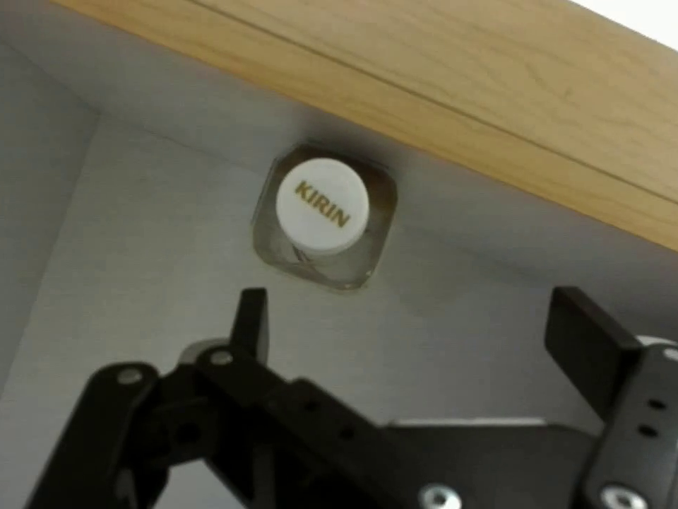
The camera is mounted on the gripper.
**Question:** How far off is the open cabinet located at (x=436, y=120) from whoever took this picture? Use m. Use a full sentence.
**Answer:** Along the camera's viewing axis, the open cabinet located at (x=436, y=120) is 0.18m out.

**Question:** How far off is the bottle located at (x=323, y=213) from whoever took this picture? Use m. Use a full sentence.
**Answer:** Along the camera's viewing axis, the bottle located at (x=323, y=213) is 0.16m out.

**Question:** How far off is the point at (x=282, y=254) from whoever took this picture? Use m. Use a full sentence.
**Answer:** Along the camera's viewing axis, the point at (x=282, y=254) is 0.21m out.

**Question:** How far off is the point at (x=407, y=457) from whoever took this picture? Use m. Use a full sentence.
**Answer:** Along the camera's viewing axis, the point at (x=407, y=457) is 0.08m out.

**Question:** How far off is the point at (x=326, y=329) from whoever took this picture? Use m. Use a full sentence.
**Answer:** Along the camera's viewing axis, the point at (x=326, y=329) is 0.46m out.

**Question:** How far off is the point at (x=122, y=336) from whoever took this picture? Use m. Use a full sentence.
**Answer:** Along the camera's viewing axis, the point at (x=122, y=336) is 0.44m out.

